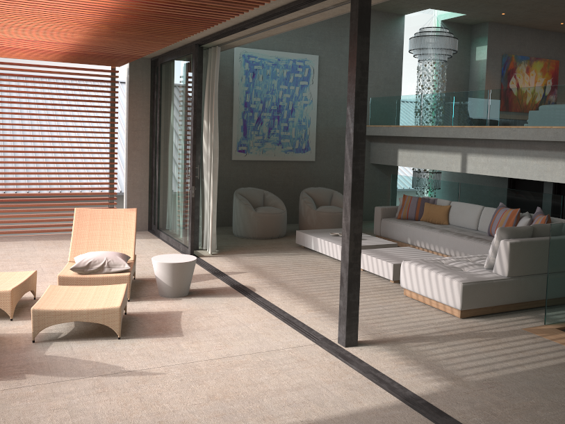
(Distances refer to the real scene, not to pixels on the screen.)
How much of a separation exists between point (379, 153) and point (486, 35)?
3.66 metres

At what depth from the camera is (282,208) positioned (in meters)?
10.5

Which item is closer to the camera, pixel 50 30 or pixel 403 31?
pixel 50 30

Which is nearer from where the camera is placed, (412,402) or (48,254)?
(412,402)

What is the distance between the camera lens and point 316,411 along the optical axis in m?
4.02

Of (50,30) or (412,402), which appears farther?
(50,30)

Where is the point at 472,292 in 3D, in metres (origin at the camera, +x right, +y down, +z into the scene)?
(1.84, 0.79, 5.94)

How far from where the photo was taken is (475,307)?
6.00 meters

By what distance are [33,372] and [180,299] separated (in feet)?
6.98

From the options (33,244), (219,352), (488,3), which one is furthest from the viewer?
(488,3)

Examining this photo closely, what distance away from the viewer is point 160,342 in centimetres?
524

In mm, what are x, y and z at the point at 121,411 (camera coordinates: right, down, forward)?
(-1002, 1242, 3964)

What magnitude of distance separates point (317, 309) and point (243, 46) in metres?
6.41

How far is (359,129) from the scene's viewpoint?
16.2ft

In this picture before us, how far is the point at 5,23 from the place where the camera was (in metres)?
6.23

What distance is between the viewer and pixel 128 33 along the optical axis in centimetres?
656

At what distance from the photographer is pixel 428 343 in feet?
17.3

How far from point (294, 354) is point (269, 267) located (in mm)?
3085

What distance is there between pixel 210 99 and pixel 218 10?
3612mm

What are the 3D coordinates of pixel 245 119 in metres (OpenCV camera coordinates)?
(-0.68, -1.70, 11.27)

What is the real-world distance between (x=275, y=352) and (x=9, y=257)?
492 centimetres

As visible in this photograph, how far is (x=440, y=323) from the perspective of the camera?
19.2ft

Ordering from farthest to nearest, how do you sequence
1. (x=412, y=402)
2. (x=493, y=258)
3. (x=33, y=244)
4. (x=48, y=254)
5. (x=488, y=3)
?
(x=488, y=3) > (x=33, y=244) > (x=48, y=254) > (x=493, y=258) > (x=412, y=402)
